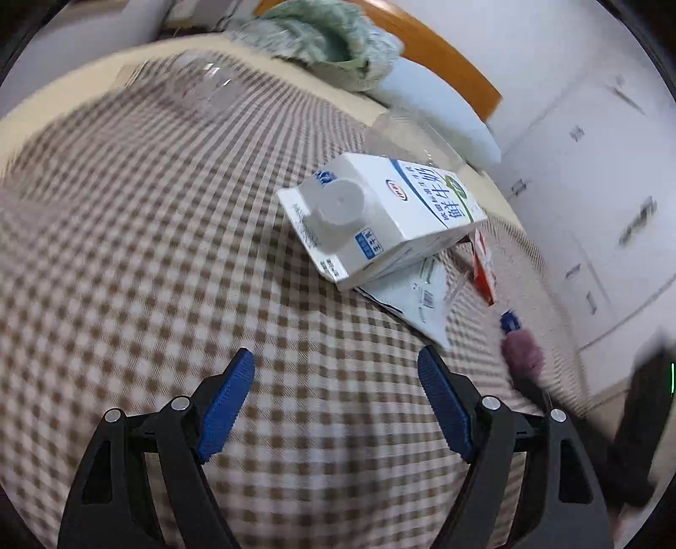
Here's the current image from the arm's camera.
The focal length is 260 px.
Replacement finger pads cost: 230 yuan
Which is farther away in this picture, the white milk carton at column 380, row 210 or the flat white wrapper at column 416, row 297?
The flat white wrapper.
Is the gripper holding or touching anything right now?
No, the gripper's fingers are open and nothing is between them.
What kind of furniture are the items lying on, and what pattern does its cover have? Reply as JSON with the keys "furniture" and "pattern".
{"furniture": "bed", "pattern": "checked"}
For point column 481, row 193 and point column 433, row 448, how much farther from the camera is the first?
Approx. 68.5 centimetres.
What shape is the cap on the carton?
Round, like a short cylinder
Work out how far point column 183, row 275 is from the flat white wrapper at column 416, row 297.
Approx. 16.8 centimetres.
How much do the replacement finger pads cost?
The replacement finger pads cost 230 yuan.
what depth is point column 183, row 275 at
Approx. 11.7 centimetres.
